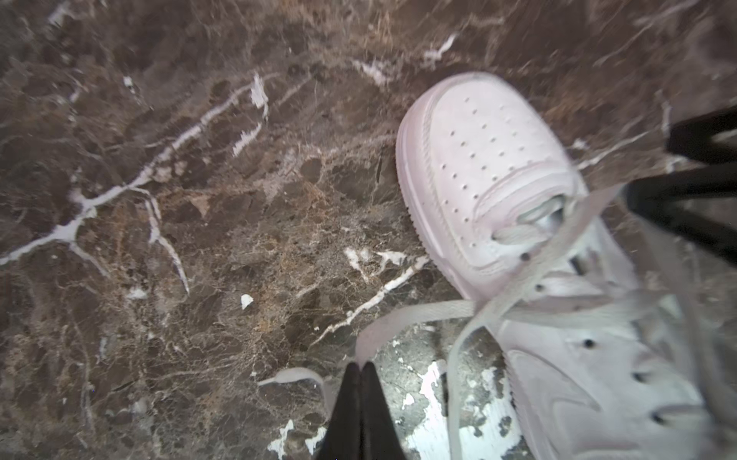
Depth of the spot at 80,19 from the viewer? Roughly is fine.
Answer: roughly 7 inches
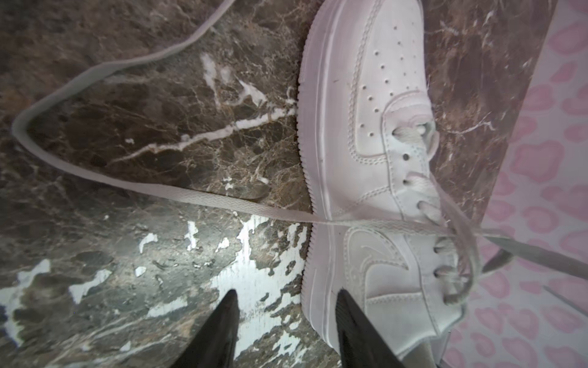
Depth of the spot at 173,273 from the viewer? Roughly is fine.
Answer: roughly 5 inches
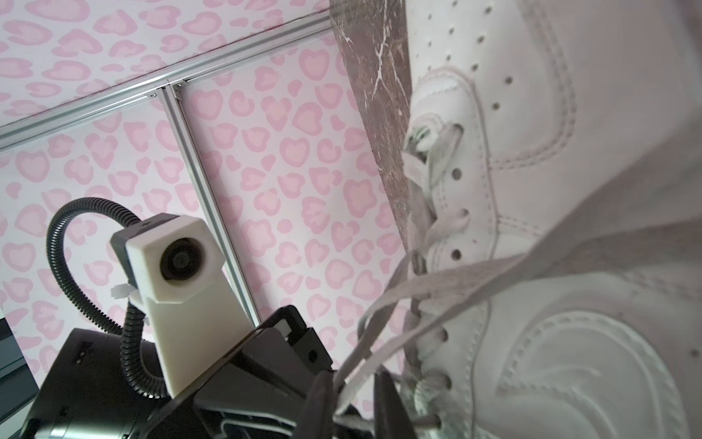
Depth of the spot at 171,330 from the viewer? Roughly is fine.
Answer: roughly 6 inches
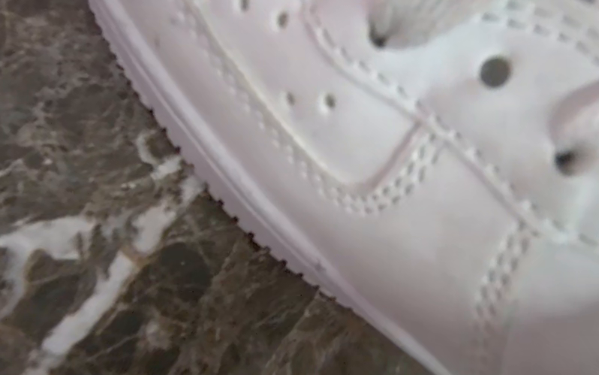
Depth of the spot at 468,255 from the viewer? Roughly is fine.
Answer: roughly 3 inches
